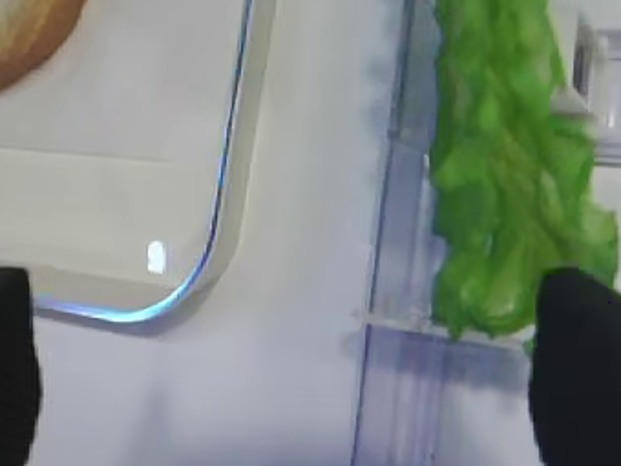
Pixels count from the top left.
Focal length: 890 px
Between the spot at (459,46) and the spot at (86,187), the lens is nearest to the spot at (459,46).
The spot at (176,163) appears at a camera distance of 28.7 centimetres.
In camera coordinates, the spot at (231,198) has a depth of 26.6 centimetres.
